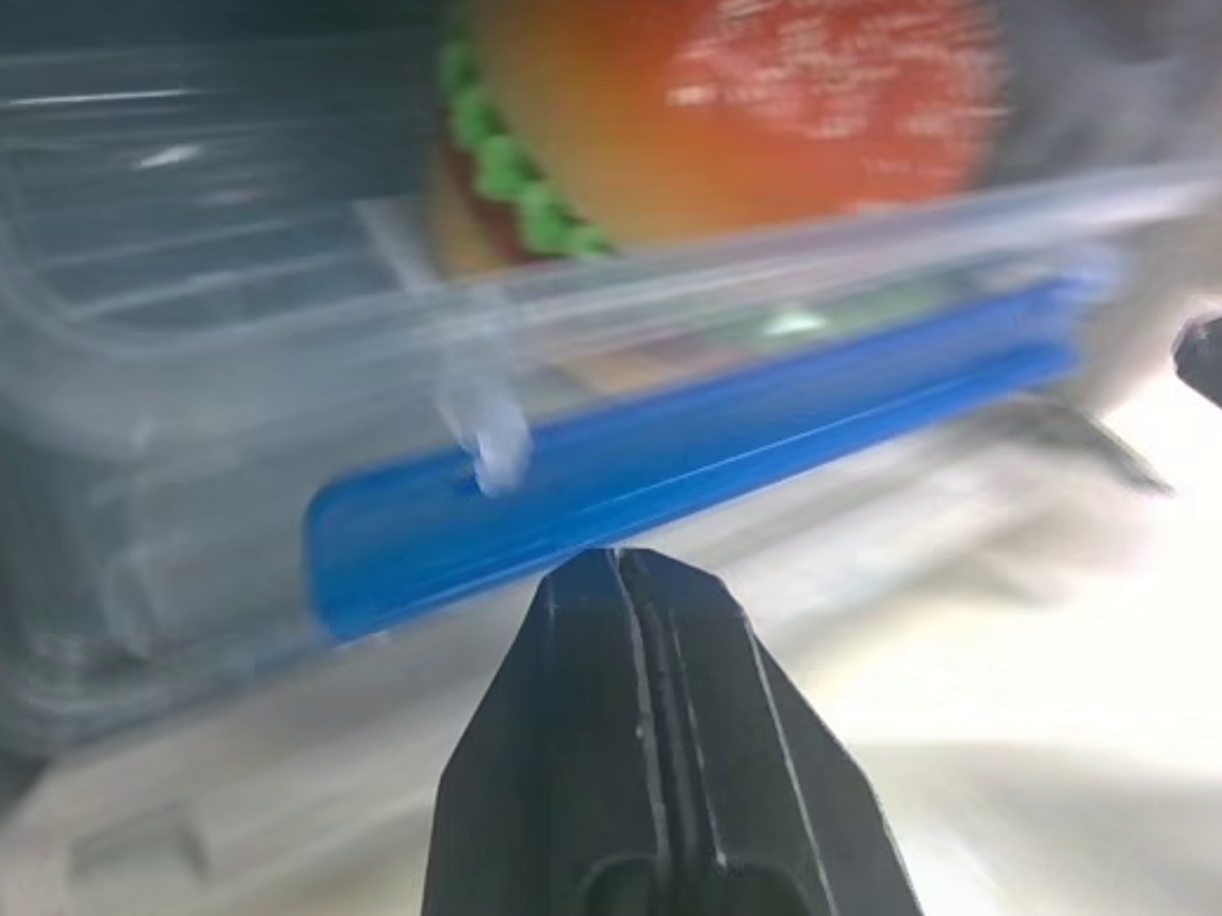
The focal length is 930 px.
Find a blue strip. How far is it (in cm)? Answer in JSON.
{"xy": [676, 462], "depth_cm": 13.2}
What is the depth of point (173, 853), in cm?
13.6
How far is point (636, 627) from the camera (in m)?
0.08
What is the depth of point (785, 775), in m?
0.06
